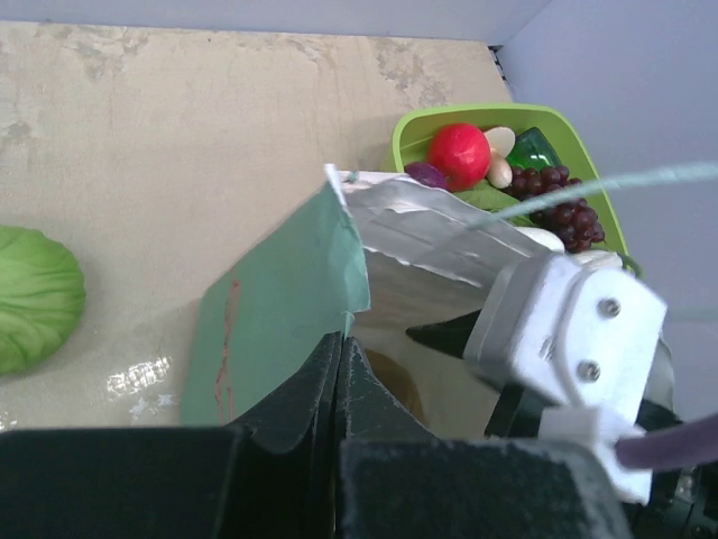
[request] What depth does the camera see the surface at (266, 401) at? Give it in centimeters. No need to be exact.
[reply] 9 centimeters
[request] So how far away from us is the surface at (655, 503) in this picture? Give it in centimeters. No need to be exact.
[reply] 16 centimeters
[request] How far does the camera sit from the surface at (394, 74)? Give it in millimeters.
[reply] 594 millimeters
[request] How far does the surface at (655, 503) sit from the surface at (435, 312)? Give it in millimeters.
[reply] 169 millimeters
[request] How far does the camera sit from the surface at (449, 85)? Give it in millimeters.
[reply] 646 millimeters
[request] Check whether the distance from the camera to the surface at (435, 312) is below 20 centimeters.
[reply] No
